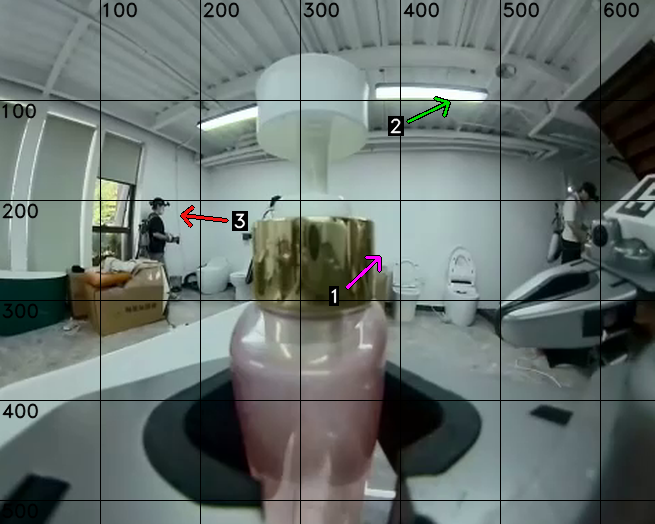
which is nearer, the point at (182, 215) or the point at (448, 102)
the point at (448, 102)

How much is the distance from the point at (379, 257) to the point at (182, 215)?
around 3.49 m

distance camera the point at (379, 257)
around 3.09 m

